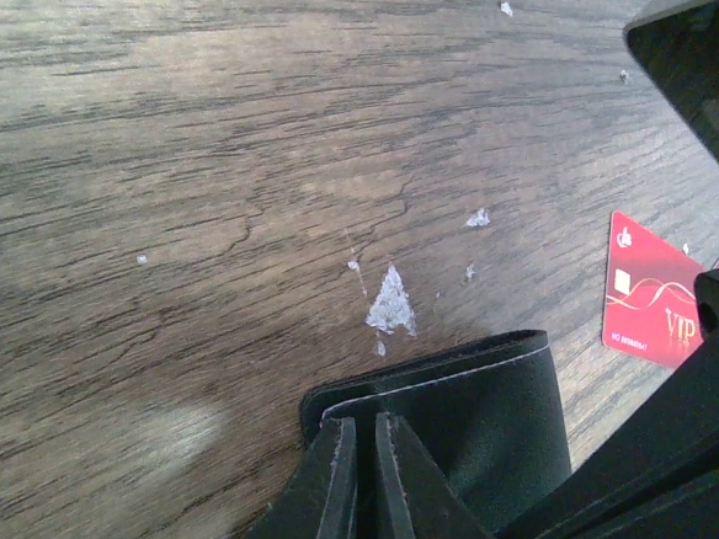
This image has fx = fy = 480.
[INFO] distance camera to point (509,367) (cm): 12
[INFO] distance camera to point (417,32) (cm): 14
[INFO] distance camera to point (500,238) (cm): 15
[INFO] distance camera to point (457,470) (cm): 11
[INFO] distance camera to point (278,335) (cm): 11
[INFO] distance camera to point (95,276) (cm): 9
